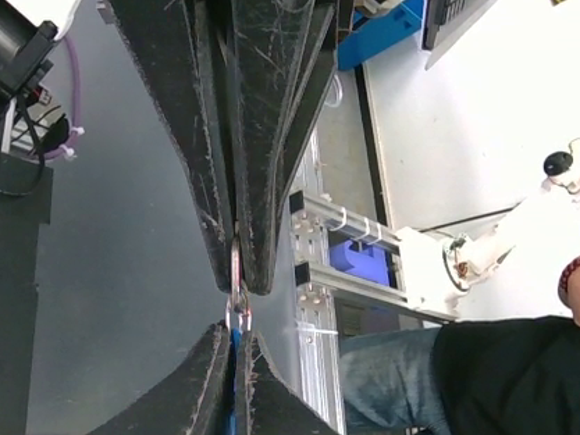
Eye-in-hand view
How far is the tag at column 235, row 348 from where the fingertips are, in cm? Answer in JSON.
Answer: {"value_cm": 2.1}
